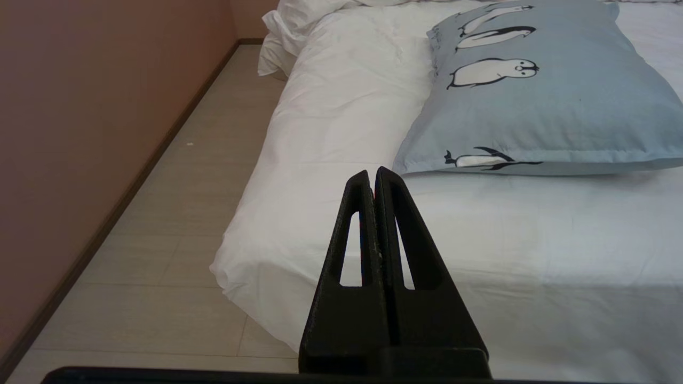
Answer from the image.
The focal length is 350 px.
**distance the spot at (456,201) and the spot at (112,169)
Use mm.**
1254 millimetres.

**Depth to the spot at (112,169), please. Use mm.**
1235 millimetres.

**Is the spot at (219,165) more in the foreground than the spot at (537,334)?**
No.

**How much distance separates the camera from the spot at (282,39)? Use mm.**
1159 millimetres.

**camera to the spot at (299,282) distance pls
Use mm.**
459 millimetres.

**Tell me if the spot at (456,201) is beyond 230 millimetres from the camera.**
Yes.

